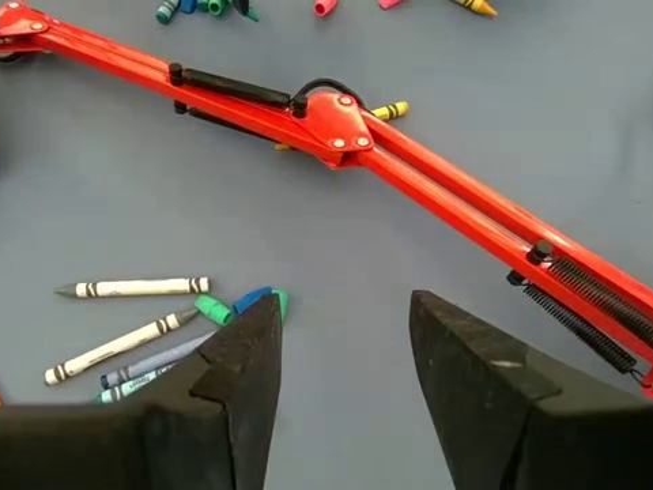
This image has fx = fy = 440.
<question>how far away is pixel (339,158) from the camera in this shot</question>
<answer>about 10 in</answer>
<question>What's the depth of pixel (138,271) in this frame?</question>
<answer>about 10 in</answer>
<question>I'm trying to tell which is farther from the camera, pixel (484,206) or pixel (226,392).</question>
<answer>pixel (484,206)</answer>
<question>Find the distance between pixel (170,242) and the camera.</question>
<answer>about 10 in</answer>
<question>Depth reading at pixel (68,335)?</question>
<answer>about 10 in</answer>
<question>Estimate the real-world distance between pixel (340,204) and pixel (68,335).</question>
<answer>about 7 in</answer>
